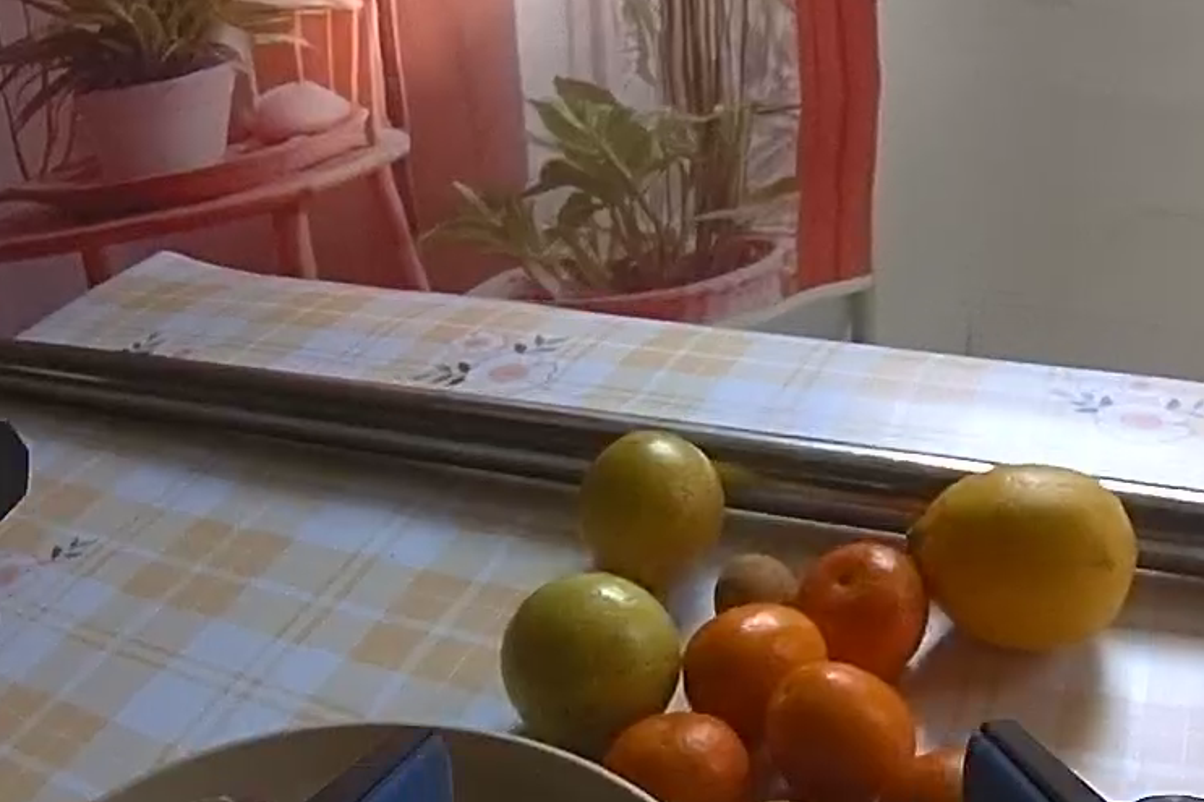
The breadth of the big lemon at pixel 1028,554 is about 6 centimeters.
